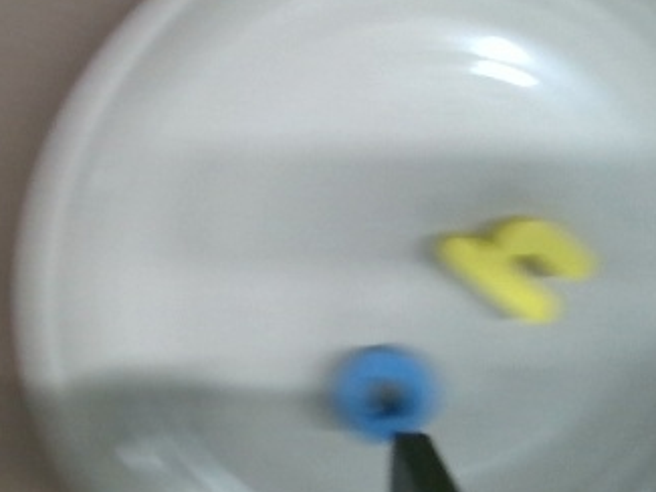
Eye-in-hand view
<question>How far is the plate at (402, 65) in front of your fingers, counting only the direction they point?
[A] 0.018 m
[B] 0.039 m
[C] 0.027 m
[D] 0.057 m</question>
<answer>[B]</answer>
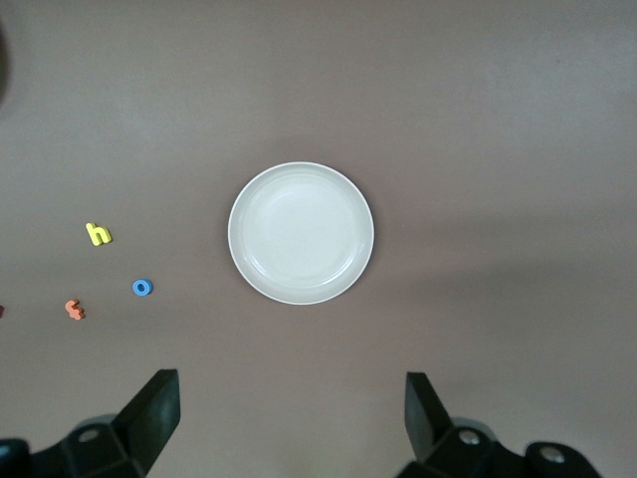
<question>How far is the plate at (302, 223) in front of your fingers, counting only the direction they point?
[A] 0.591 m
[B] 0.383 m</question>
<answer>[B]</answer>
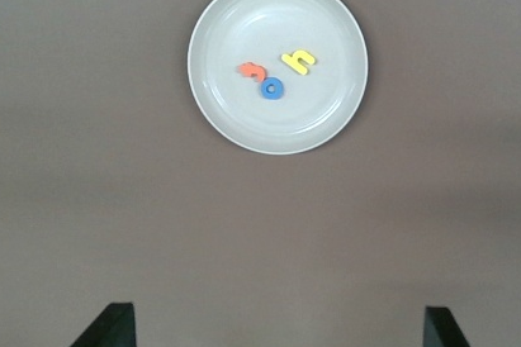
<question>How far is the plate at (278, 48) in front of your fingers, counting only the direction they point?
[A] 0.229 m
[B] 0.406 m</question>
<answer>[B]</answer>
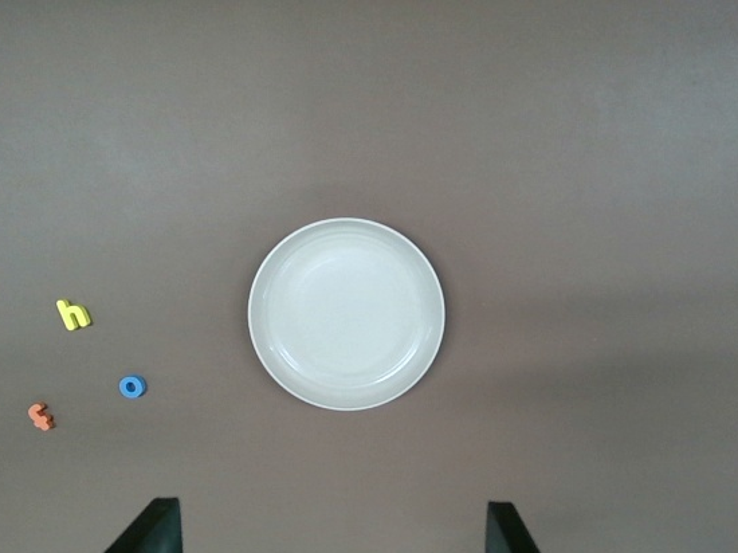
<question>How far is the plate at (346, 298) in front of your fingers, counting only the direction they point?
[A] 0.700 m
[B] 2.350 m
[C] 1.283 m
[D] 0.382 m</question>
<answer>[D]</answer>
